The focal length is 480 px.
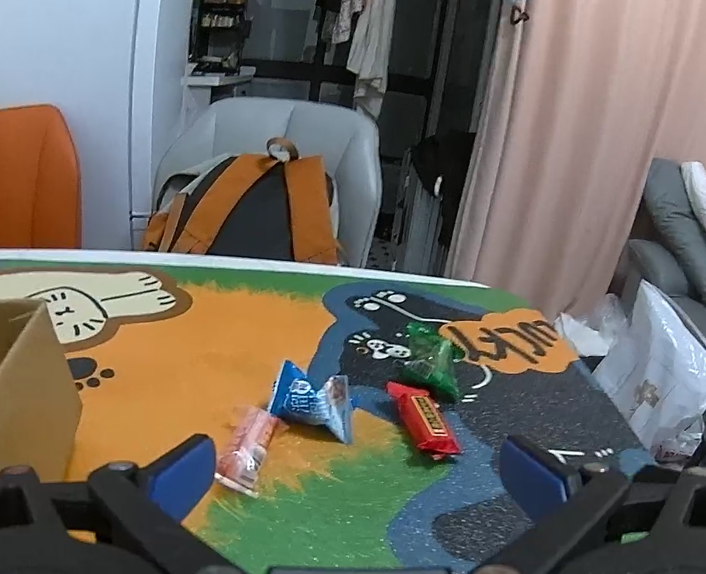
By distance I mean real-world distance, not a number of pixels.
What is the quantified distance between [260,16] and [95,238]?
248.0 cm

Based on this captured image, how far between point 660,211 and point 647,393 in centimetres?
96.1

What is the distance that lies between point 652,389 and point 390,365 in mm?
1145

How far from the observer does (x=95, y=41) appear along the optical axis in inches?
34.90

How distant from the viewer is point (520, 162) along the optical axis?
158.2 centimetres

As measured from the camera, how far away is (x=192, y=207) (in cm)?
80.1

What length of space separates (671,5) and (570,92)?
73.1cm

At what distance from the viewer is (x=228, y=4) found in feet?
8.60

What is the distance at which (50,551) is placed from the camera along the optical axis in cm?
5.4

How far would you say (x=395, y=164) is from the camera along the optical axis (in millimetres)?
3105

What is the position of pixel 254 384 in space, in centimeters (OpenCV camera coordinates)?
(-7.3, 7.2, 34.3)

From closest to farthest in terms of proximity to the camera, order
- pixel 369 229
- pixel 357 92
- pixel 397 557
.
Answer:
pixel 397 557
pixel 369 229
pixel 357 92

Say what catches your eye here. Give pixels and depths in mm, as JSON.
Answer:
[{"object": "cartoon table mat", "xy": [249, 349], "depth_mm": 385}, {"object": "orange-pink packet", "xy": [246, 454], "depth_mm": 255}, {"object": "backpack", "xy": [249, 208], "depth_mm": 800}, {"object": "blue packet", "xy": [310, 397], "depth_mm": 293}, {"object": "green packet", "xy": [431, 358], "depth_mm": 358}, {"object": "cardboard box", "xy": [13, 374], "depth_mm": 170}]

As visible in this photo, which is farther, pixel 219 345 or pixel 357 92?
pixel 357 92

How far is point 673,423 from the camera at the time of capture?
3.530 feet

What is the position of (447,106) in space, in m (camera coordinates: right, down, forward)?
(0.619, -1.206, 2.968)

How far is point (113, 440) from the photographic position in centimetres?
26.7

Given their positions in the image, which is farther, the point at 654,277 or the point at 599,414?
the point at 654,277
